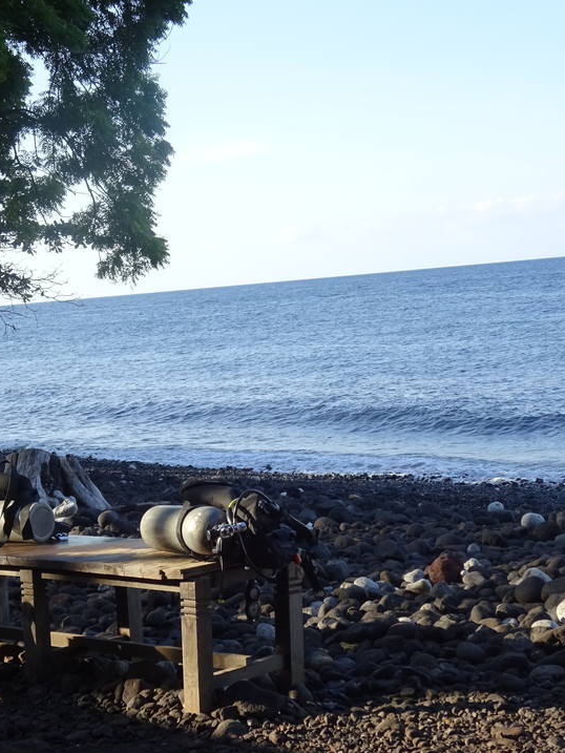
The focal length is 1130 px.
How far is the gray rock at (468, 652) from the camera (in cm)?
632.8
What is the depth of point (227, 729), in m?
5.180
